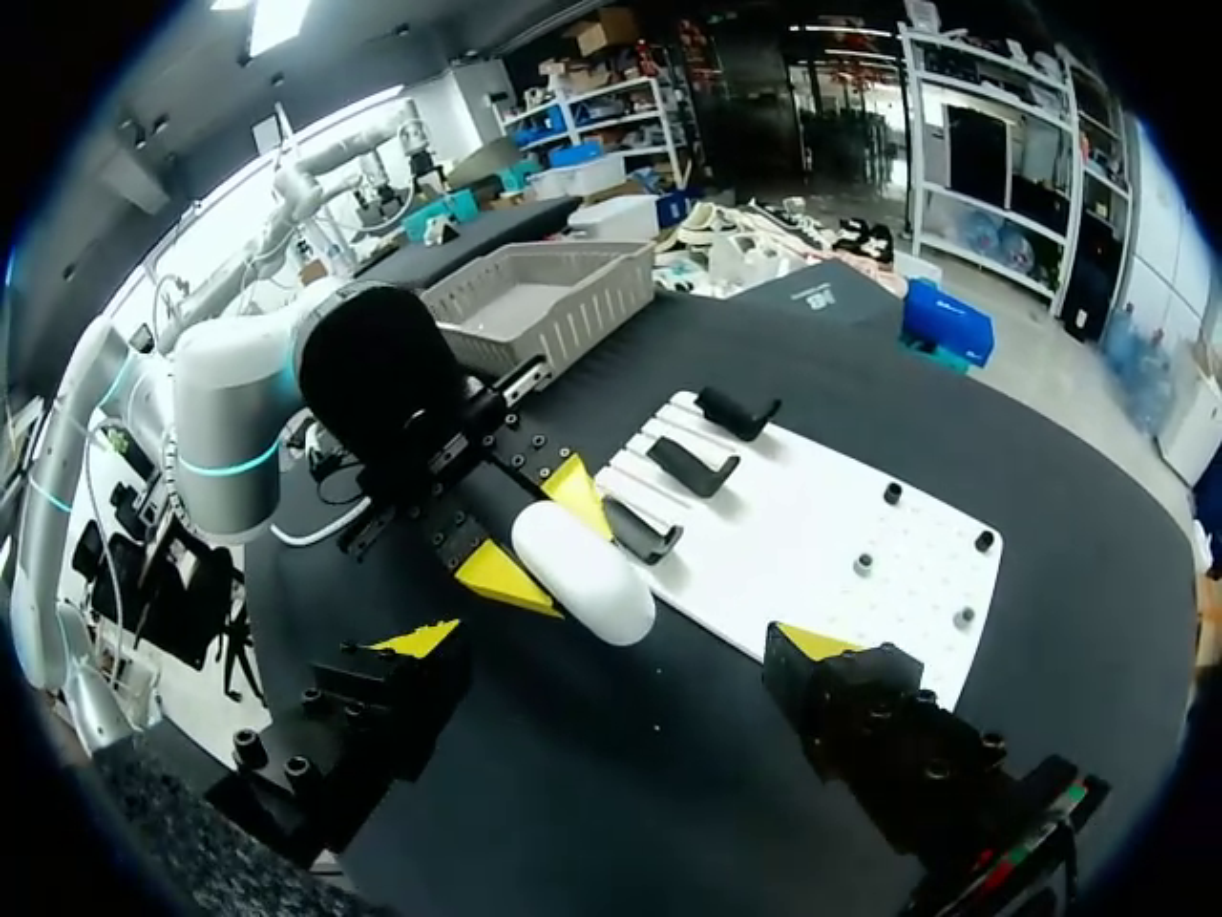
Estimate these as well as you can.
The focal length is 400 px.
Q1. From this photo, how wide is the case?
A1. around 24 mm

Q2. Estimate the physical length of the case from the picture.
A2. around 57 mm

